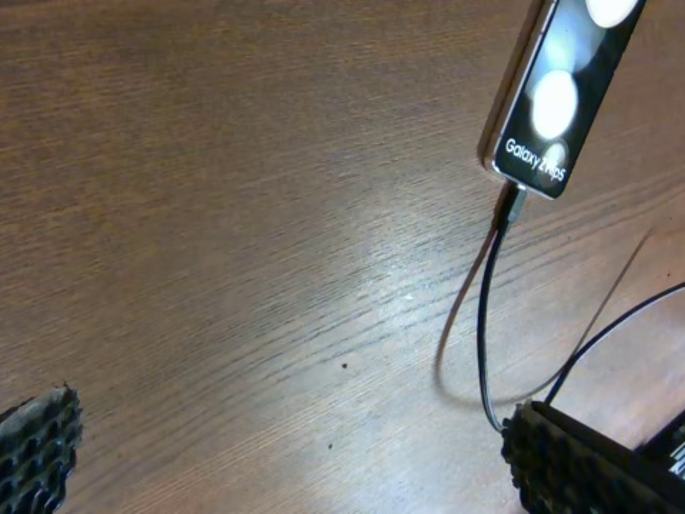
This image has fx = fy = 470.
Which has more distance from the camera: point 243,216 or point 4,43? point 243,216
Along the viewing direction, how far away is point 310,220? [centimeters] 19.7
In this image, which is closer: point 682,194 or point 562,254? point 562,254
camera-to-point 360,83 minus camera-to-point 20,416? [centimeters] 11.7
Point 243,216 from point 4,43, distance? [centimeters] 9.1
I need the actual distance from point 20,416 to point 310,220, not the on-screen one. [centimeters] 13.7
